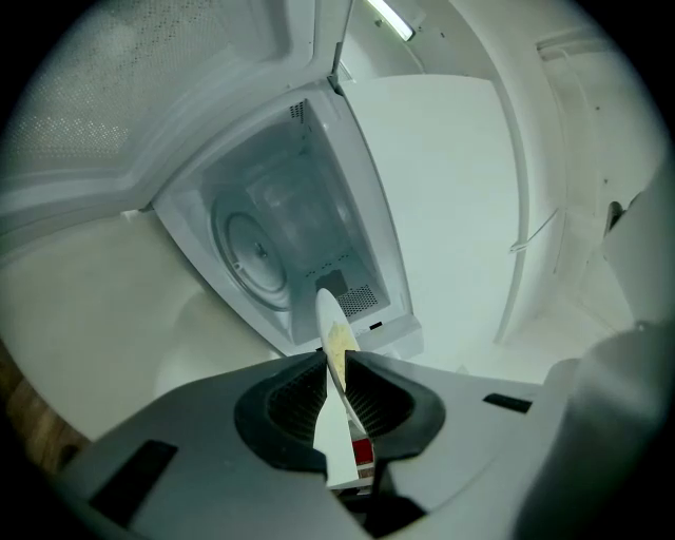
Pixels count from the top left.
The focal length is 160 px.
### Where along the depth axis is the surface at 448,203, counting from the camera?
I'd say 22.7 in.

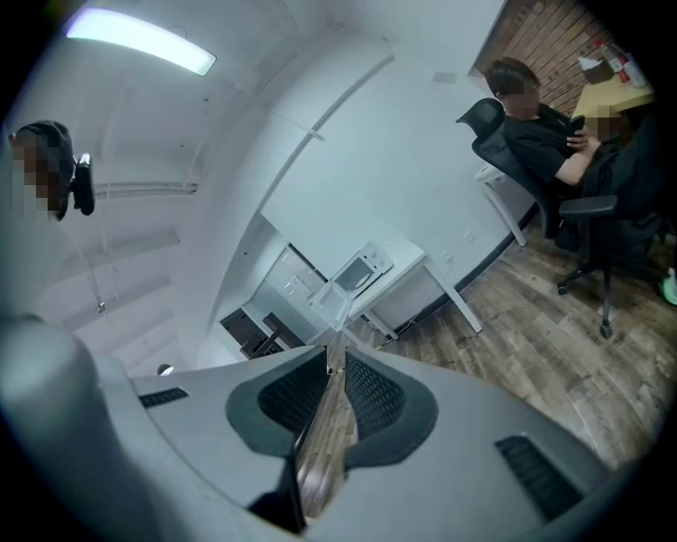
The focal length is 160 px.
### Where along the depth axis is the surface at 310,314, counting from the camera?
I'd say 186.3 in.

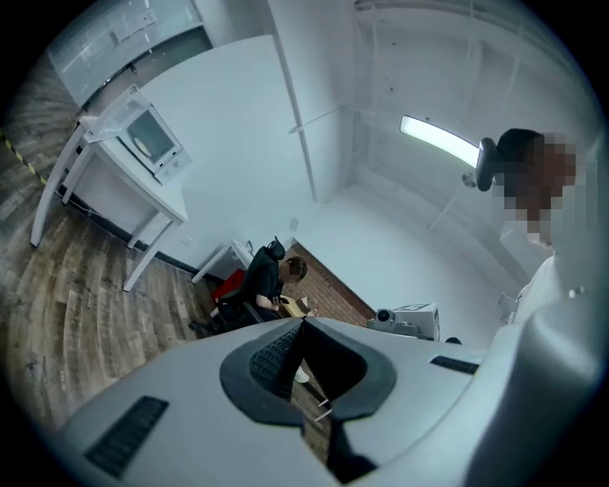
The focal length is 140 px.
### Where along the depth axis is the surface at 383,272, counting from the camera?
I'd say 77.1 in.

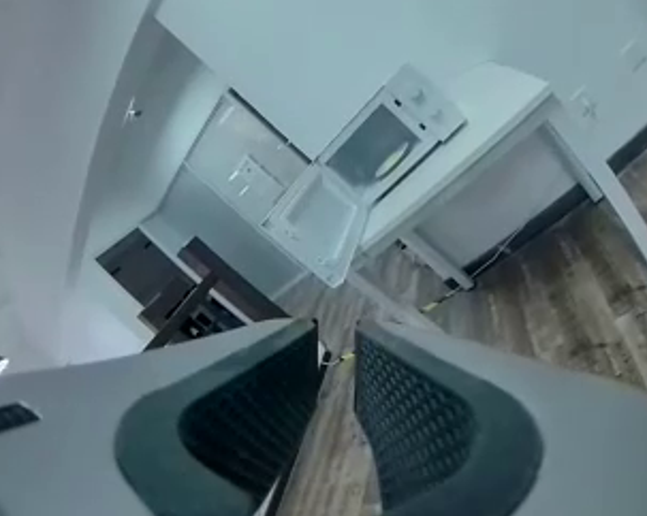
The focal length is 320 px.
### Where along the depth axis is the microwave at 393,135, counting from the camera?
I'd say 38.5 in.

